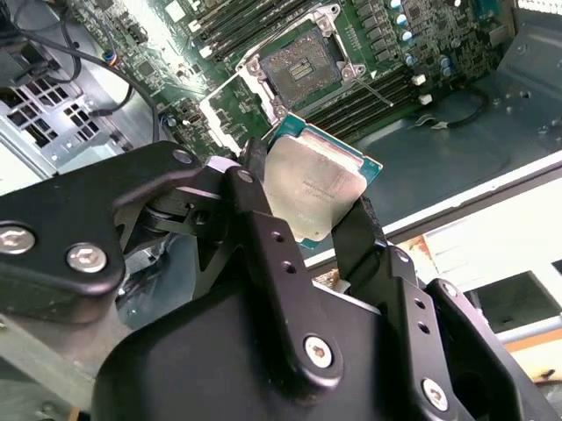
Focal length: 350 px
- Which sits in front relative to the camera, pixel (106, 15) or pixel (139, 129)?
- The nearer one is pixel (106, 15).
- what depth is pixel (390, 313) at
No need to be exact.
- Looks like 0.09 metres.
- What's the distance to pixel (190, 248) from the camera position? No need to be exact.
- It's 0.38 metres away.
